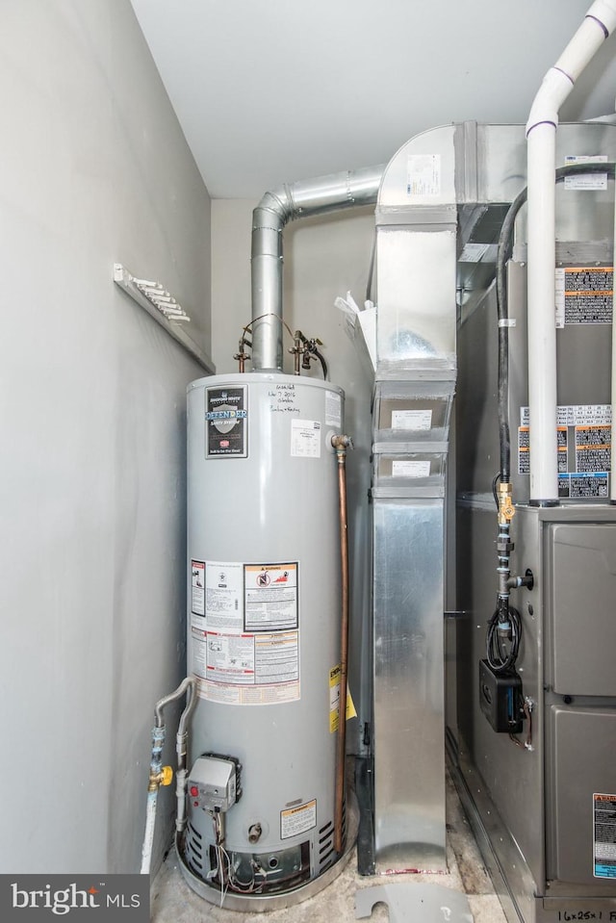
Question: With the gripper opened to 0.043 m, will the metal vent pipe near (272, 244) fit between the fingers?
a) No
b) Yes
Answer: a

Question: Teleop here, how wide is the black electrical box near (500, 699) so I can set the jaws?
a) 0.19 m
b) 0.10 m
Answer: b

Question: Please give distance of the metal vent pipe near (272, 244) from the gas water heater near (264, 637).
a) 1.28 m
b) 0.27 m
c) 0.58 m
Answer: a

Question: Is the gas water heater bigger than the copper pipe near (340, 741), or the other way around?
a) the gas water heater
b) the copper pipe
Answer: a

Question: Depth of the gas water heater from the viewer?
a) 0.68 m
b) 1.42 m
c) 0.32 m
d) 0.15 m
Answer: b

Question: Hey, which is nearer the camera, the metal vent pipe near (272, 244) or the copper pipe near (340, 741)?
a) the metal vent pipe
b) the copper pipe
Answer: b

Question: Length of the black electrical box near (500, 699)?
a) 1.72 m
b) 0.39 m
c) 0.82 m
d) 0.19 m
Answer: d

